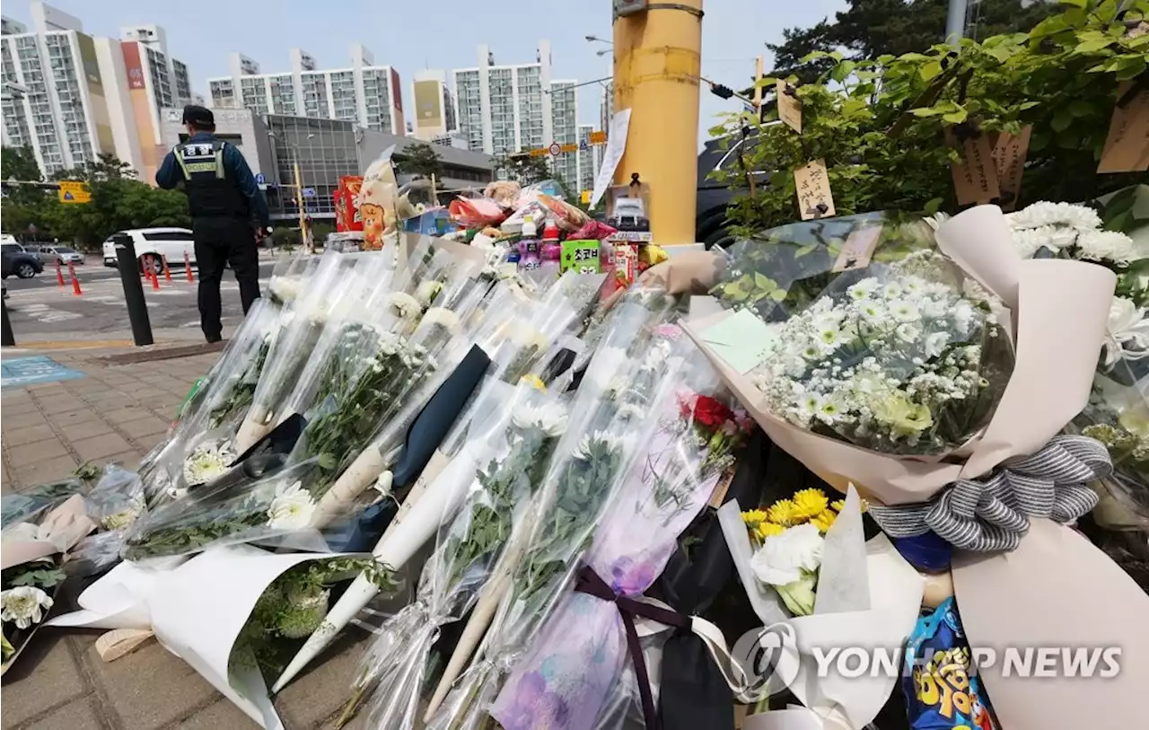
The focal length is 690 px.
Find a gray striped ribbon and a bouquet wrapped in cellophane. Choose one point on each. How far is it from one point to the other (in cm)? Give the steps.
Gray striped ribbon: pixel (1006, 498), depth: about 53.4 cm
Bouquet wrapped in cellophane: pixel (452, 450), depth: about 74.1 cm
Difference across the image: about 46.2 cm
Depth difference = 74.1 - 53.4 = 20.7 cm
Distance = sqrt(difference across the image^2 + depth difference^2) = sqrt(46.2^2 + 20.7^2) = 50.6 cm
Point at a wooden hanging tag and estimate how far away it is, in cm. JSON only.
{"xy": [1012, 164], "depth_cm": 75.4}
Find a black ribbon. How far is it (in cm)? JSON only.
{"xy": [439, 417], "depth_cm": 75.5}
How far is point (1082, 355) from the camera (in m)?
0.527
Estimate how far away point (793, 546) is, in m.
0.540
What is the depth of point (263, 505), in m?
0.743
